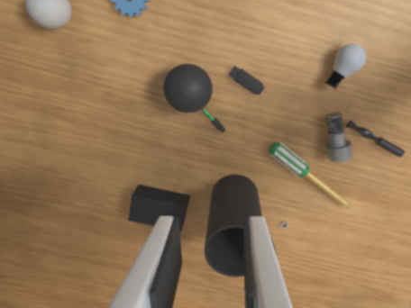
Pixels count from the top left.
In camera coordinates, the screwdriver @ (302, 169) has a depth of 377 mm.
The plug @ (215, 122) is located 259 mm from the end effector's fingertips.
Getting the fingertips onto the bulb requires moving 133 mm to the right, 41 mm up and 240 mm forward.
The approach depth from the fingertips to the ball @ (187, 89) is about 210 mm.
